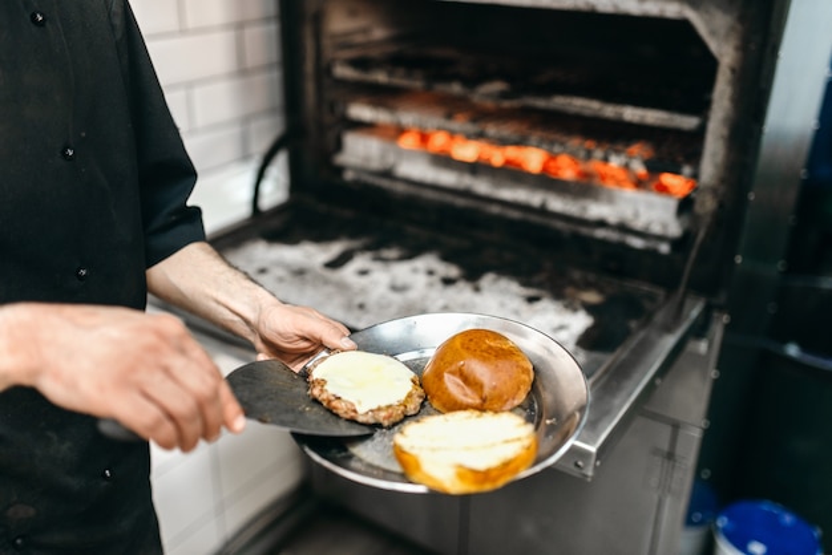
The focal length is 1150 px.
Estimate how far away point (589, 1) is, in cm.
144.3
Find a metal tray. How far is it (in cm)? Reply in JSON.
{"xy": [415, 351], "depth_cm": 120.4}
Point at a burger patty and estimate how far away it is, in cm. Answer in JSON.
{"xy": [370, 414], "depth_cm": 106.8}
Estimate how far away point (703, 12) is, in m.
1.388
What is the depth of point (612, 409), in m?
1.270
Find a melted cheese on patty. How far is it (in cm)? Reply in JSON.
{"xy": [366, 379], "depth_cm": 109.8}
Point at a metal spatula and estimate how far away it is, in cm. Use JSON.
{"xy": [271, 402], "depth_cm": 103.5}
